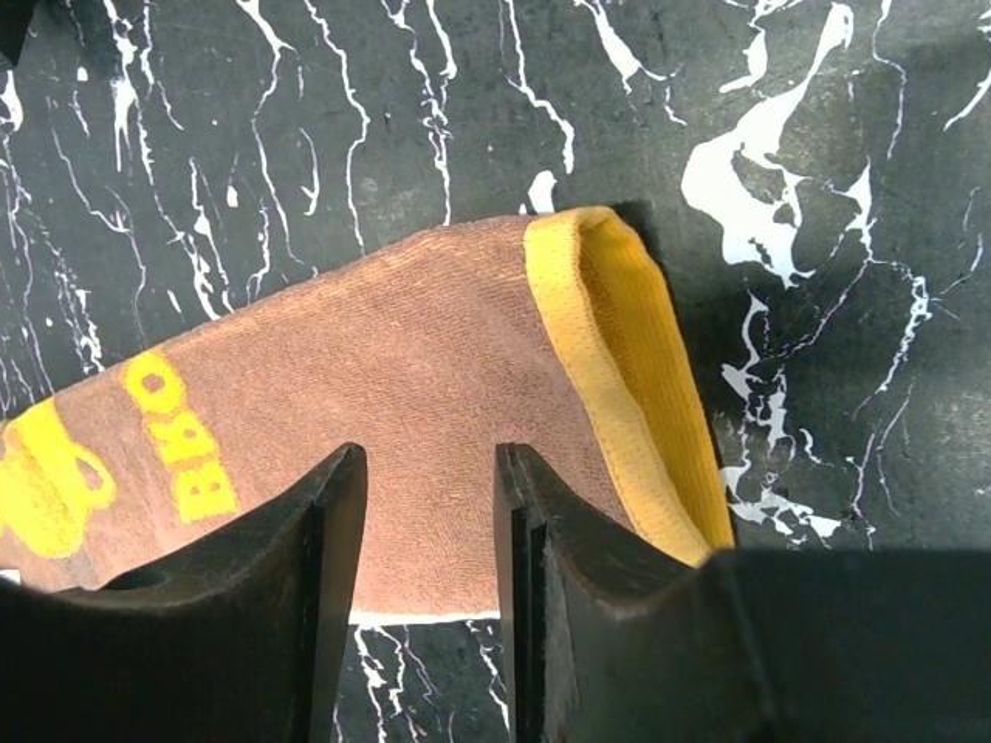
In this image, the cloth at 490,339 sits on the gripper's right.
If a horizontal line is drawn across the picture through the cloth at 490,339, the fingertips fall below it.
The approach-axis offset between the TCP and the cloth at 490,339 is 5.0 centimetres.
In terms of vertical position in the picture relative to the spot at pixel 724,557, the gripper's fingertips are further up.
